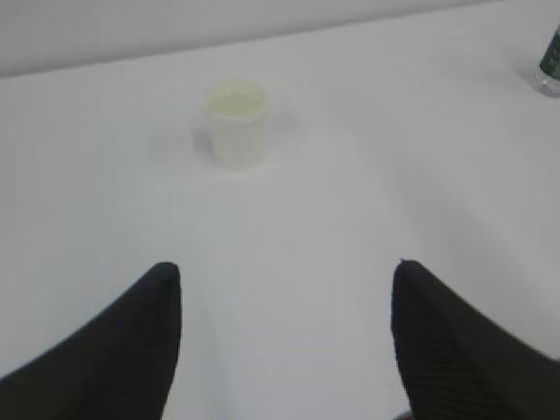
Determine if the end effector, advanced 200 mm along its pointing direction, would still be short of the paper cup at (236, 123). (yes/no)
Yes
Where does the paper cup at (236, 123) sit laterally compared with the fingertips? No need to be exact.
Left 0.05 m
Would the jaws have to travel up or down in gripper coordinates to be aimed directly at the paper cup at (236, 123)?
Down
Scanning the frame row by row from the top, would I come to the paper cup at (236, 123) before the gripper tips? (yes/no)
Yes
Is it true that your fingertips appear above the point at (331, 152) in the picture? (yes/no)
No
